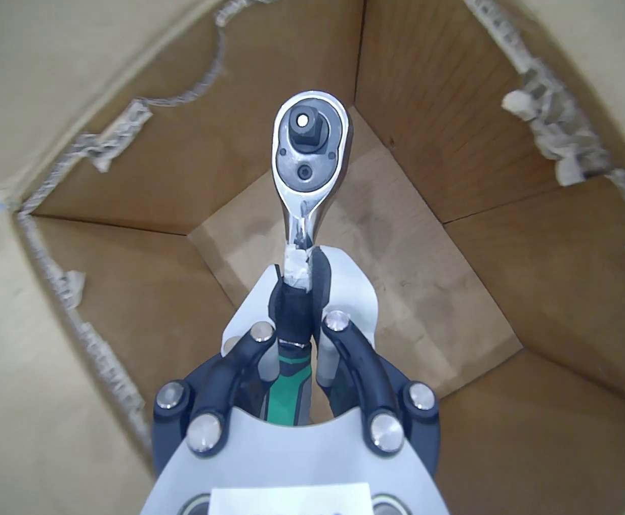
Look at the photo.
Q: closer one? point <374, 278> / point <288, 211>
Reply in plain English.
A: point <288, 211>
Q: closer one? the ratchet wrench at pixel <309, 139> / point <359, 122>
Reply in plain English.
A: the ratchet wrench at pixel <309, 139>
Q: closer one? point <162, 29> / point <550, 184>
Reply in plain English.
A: point <162, 29>
